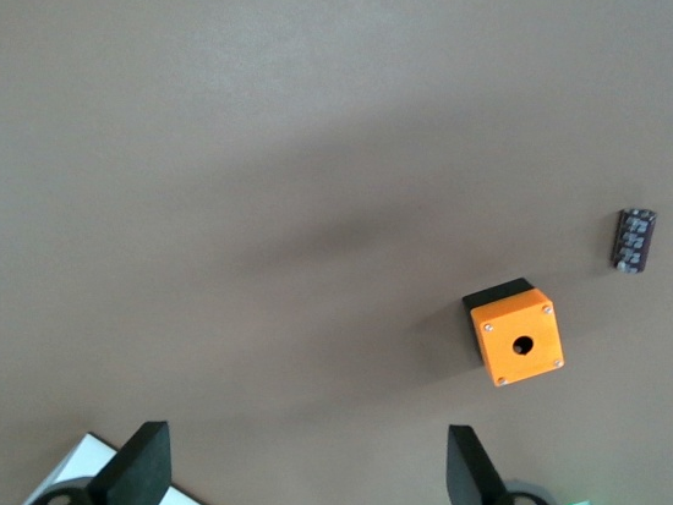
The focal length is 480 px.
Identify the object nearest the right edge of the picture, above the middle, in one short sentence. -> It is a small dark cylinder with pale markings, resembling an electrolytic capacitor.
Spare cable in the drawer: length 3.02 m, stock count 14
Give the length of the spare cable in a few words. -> 3.02 m
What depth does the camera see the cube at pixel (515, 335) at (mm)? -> Roughly 458mm
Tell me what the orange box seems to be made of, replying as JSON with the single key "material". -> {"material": "plastic"}
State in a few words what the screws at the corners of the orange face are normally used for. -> Fastening the cover on
